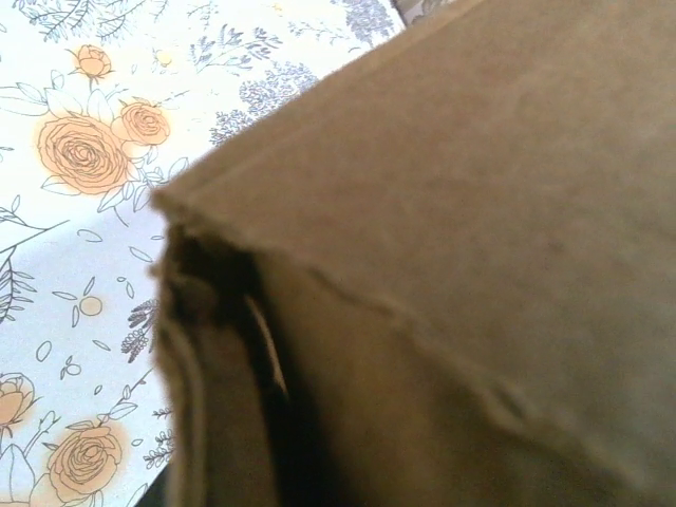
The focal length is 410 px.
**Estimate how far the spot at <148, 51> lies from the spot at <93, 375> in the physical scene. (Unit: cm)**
That's roughly 19cm.

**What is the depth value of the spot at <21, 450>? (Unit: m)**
0.16m from the camera.

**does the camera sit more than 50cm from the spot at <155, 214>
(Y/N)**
N.

